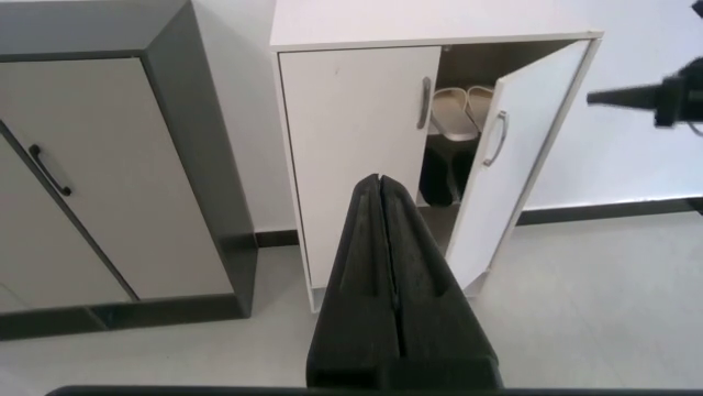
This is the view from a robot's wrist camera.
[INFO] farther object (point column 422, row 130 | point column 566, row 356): Point column 566, row 356.
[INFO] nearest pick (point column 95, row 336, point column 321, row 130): Point column 321, row 130.
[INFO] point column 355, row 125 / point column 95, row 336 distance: 89.5 cm.
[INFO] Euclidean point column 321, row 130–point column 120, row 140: 32.0 cm.
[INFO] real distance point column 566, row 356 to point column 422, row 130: 73.9 cm.
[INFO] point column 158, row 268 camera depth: 78.1 cm.
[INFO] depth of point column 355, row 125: 58.8 cm.
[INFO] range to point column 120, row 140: 56.2 cm.
